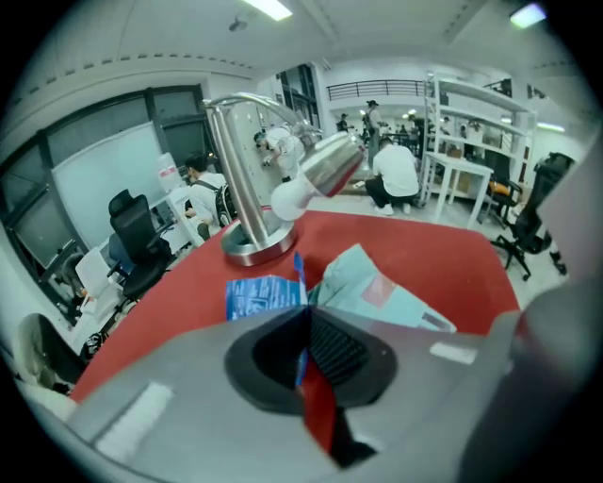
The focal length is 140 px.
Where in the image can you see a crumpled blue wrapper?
(259, 294)

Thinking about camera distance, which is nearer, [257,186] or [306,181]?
[306,181]

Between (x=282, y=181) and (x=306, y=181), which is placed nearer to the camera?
(x=306, y=181)

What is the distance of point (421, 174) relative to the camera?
2007mm

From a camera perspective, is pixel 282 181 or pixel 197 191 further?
pixel 282 181

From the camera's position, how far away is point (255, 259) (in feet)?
0.71

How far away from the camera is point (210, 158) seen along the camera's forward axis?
217.3 cm

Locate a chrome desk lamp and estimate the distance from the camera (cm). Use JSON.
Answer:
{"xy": [250, 189], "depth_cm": 20.8}

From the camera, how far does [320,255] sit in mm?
216

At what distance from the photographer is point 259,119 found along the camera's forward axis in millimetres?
2084

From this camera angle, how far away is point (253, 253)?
213 mm

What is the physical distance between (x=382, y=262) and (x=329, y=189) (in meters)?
0.13

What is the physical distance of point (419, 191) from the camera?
6.052 ft

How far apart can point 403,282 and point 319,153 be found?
0.17 m

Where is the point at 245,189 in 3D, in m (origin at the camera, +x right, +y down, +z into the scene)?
(-0.089, -0.070, 0.203)

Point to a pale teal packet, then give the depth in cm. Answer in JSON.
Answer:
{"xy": [372, 288], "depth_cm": 14.7}

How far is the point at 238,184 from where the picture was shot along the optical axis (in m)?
0.20

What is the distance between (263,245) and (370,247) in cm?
16.8

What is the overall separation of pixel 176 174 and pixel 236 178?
194.7 centimetres

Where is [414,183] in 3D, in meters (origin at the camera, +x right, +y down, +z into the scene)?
(1.223, -0.572, 1.288)
